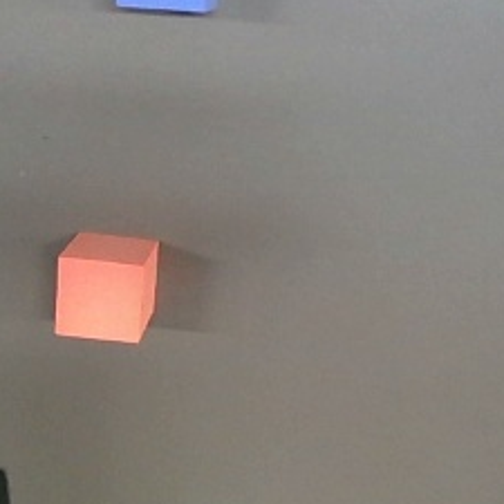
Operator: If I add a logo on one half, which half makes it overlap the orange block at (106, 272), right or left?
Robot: left
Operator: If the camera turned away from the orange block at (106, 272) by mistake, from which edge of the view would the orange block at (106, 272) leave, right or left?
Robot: left
